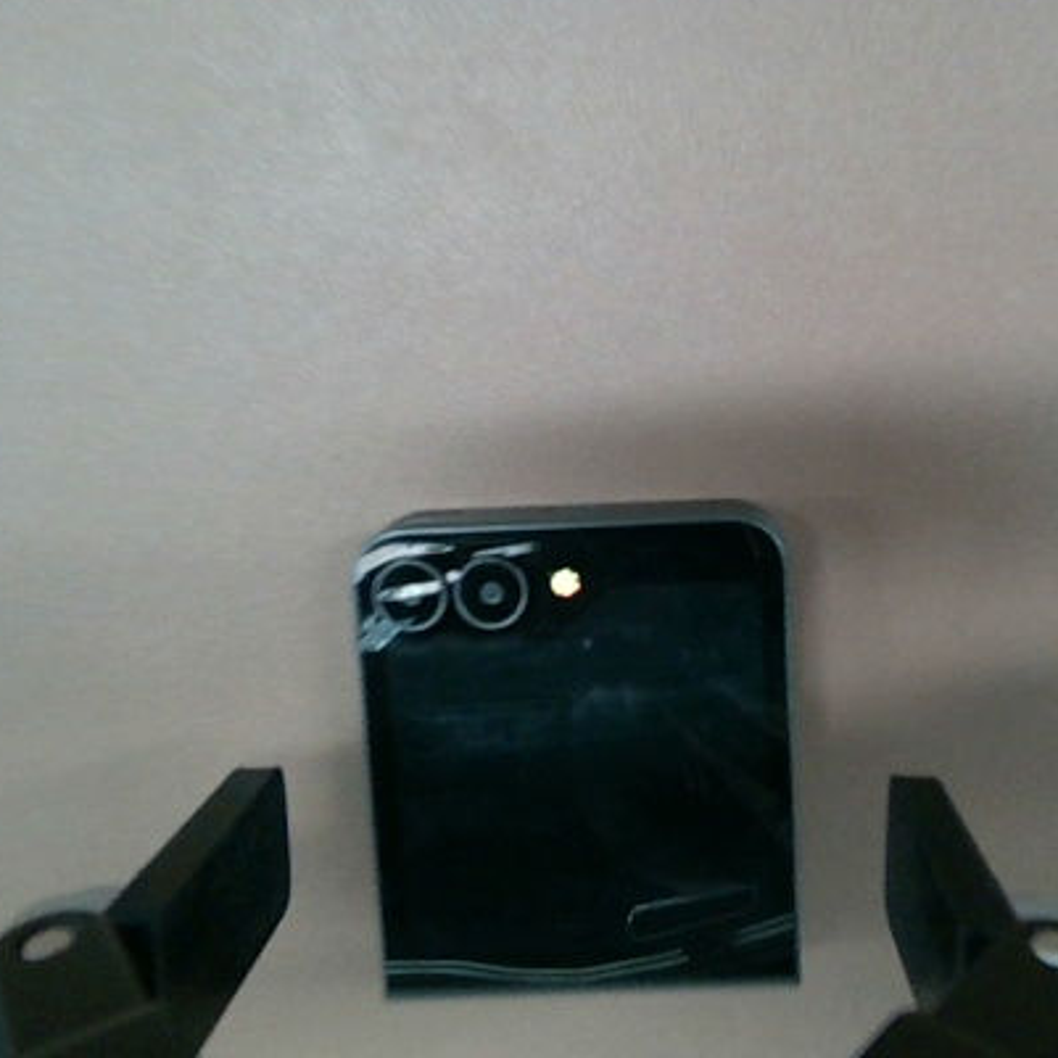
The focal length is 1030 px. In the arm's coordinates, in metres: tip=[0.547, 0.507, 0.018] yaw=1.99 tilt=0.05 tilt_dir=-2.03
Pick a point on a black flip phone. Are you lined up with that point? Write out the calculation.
Black flip phone: at (579, 713)
Spot straight below the gripper: (599, 784)
Offset right in the image ≈ -0.003 m
Offset up in the image ≈ 0.012 m
Image right, in the arm's axes = (cos(yaw), sin(yaw)) = (cos(1.99), sin(1.99)) = (-0.407, 0.913)
Image up, in the arm's axes = (-sin(yaw), cos(yaw)) = (-0.913, -0.407)
Move = offset right * image right + offset up * image up = -0.003 * (-0.407, 0.913) + 0.012 * (-0.913, -0.407) = (-0.010, -0.008) m
New position = tip + move = (0.547, 0.507) + (-0.010, -0.008) = (0.537, 0.499) m
Distance to move = sqrt((-0.010)^2 + (-0.008)^2) = 0.013 m
Lined up (within 0.02 m)? 0.013 < 0.02, so yes
